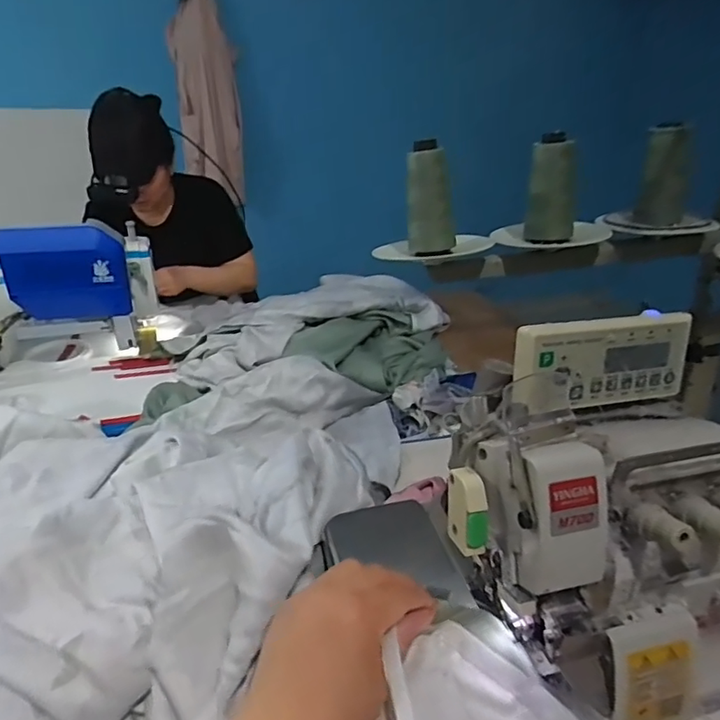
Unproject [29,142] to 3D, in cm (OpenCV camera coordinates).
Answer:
(-84.2, -55.4, 138.0)

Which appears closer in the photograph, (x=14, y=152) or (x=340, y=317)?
(x=340, y=317)

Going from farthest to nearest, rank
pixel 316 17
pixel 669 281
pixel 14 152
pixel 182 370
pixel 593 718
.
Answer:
pixel 316 17
pixel 14 152
pixel 182 370
pixel 669 281
pixel 593 718

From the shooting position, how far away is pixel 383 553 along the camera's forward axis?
0.44 m

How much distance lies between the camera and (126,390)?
3.307 feet

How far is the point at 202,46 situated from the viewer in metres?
2.17

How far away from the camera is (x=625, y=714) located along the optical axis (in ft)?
1.24

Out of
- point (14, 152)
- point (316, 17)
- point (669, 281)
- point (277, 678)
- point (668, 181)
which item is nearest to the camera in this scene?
point (277, 678)

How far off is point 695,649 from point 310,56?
223.5 cm

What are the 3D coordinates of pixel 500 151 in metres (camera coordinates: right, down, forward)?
(0.397, -0.592, 1.534)

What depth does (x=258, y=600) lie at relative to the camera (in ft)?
1.27

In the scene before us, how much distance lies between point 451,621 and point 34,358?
1.03 m

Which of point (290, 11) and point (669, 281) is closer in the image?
point (669, 281)

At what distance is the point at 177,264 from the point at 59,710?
45.47 inches

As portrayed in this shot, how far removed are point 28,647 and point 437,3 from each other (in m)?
1.77

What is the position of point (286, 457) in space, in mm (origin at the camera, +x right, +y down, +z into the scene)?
(-69, 92, 509)

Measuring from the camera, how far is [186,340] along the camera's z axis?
1.10m

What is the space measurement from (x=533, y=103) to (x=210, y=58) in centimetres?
143.4

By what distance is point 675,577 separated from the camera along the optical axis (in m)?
0.38

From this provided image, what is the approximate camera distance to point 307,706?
28.6 centimetres

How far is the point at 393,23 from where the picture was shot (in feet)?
5.67

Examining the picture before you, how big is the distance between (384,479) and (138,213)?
1042mm

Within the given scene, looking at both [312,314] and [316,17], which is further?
[316,17]
